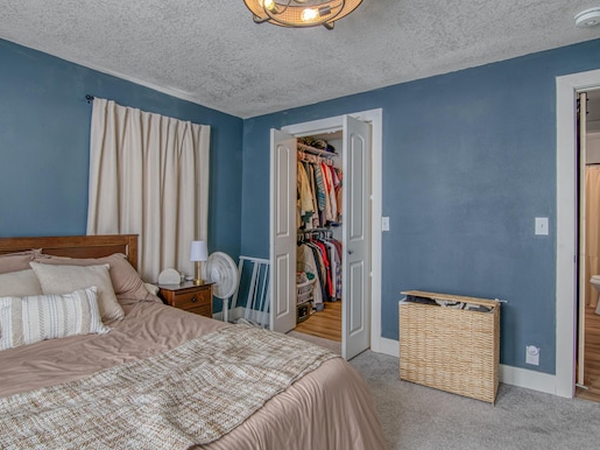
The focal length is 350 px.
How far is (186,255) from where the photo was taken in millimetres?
3487

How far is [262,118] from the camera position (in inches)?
162

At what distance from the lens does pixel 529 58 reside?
8.77 feet

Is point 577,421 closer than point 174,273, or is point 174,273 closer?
point 577,421

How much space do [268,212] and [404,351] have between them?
2.06 metres

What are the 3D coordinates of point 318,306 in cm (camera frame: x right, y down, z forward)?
(24, 107, 466)

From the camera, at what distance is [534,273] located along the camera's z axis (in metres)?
2.67

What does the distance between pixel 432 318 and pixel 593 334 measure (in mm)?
2506

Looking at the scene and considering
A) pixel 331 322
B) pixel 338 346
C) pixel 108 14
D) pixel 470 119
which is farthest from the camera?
pixel 331 322

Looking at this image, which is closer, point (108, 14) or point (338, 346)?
point (108, 14)

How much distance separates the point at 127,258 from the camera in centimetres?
285

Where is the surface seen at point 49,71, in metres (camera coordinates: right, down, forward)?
(-1.85, -1.13, 2.48)

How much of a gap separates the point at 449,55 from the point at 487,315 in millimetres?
1881

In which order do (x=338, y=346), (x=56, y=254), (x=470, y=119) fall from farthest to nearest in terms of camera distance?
(x=338, y=346), (x=470, y=119), (x=56, y=254)

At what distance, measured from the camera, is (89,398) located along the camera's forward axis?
1.16 metres

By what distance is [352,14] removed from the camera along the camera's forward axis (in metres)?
2.08

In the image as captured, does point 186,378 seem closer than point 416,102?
Yes

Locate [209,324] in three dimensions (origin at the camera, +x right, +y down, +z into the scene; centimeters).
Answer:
(-53, 58, 200)

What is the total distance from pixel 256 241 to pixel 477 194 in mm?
2341

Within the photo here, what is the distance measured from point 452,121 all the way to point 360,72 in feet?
2.83

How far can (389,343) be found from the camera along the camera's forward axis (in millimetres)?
3274

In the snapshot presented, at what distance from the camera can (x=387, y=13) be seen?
2.06 m

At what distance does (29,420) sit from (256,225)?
126 inches
